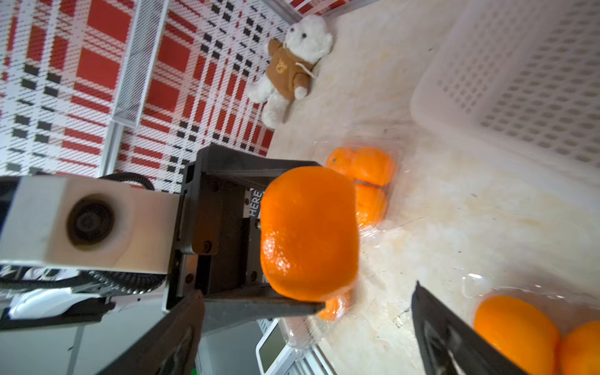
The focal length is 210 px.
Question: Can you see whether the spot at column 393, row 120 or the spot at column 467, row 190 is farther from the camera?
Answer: the spot at column 393, row 120

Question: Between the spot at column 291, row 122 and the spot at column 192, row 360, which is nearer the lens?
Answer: the spot at column 192, row 360

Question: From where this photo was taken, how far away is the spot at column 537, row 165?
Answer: 6.9 in

